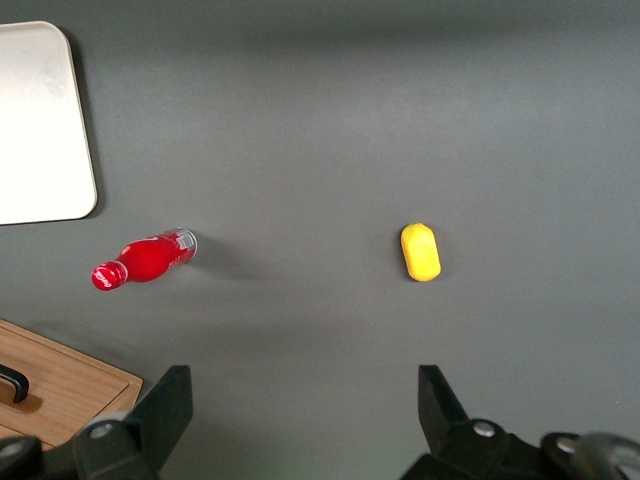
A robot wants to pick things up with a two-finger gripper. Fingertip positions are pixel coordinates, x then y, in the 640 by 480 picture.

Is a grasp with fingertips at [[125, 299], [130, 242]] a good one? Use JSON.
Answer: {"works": true}

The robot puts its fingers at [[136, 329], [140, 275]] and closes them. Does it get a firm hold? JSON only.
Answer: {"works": false, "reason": "slips"}

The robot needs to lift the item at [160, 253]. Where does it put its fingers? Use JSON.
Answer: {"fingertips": [[115, 247], [137, 287]]}

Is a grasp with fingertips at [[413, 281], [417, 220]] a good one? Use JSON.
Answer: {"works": true}

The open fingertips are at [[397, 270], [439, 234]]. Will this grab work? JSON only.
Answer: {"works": true}

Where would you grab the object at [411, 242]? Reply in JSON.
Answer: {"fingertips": [[395, 255], [440, 246]]}

